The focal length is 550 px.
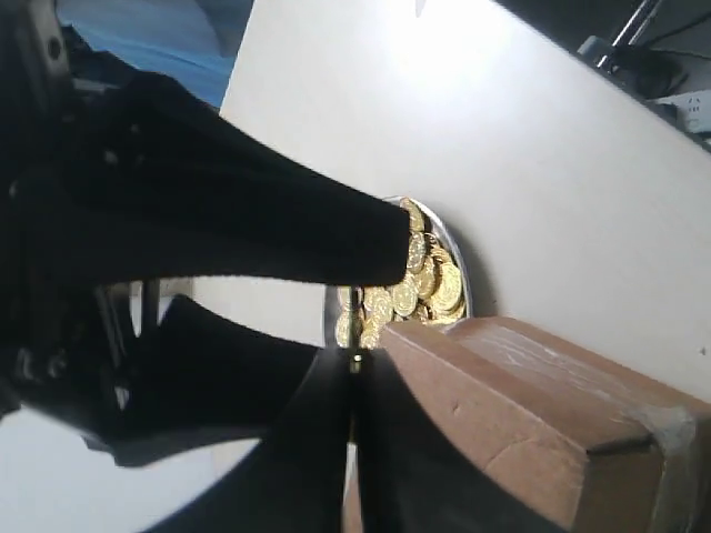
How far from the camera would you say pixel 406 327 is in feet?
1.01

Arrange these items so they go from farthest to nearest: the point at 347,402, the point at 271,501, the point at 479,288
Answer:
the point at 479,288
the point at 347,402
the point at 271,501

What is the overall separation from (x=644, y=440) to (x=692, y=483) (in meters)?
0.04

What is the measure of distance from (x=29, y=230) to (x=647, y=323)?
0.29 meters

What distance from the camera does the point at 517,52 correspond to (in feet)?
1.25

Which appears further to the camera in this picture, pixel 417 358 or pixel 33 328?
pixel 417 358

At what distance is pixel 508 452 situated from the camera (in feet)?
0.74

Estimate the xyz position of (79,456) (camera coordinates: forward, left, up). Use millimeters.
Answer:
(741, 367, -289)

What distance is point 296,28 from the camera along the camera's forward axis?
2.319 feet

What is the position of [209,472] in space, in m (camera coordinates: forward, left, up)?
(0.805, 0.210, -0.338)

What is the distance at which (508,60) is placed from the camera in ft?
1.28

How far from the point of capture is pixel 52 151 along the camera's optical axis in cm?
12.0

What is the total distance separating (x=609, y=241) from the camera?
0.31m

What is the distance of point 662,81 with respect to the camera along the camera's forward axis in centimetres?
116.3

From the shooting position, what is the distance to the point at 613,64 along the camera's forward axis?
1254mm

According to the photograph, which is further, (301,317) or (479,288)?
(301,317)

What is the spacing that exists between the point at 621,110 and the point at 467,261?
0.479 ft

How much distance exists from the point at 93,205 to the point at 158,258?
0.02m

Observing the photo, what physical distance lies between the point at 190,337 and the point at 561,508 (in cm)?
14.9

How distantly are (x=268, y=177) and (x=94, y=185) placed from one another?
0.04 m

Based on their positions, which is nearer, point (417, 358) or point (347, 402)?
point (347, 402)

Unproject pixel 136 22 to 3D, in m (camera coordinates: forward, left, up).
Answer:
(2.006, 0.789, 0.796)

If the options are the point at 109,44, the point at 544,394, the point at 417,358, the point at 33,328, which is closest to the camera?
the point at 33,328
